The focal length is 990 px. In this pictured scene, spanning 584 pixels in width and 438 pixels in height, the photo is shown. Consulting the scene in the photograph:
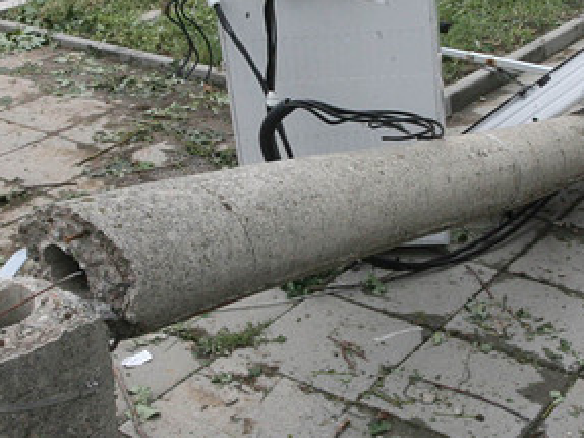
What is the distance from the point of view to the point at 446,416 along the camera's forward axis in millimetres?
3284

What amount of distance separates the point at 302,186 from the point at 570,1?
570cm

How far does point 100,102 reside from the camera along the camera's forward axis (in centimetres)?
587

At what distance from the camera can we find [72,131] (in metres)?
5.48

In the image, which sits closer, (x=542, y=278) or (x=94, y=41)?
(x=542, y=278)

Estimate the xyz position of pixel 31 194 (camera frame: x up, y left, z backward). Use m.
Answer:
(0.12, 1.23, -4.78)

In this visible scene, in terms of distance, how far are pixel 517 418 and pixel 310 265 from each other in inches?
44.1

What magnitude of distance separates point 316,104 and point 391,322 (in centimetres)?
89

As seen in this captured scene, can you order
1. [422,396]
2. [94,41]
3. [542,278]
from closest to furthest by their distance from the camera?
[422,396]
[542,278]
[94,41]

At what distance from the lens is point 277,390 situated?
3.45m

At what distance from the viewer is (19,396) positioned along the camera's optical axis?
1877 millimetres

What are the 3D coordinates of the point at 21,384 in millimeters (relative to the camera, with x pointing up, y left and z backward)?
(-303, 497, -1868)

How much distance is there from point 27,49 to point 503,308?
426 centimetres

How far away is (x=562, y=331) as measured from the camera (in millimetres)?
3719

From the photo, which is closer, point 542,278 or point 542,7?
point 542,278

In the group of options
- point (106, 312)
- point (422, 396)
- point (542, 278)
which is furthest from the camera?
point (542, 278)

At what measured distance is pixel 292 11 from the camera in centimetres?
384

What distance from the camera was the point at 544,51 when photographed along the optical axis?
657cm

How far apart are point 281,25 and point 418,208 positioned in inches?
47.6

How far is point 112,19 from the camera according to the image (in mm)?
7097

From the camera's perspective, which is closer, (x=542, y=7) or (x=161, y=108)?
(x=161, y=108)

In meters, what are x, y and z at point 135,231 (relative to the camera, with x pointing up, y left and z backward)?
(-0.02, 0.33, -2.12)

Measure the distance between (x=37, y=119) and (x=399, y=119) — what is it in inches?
101
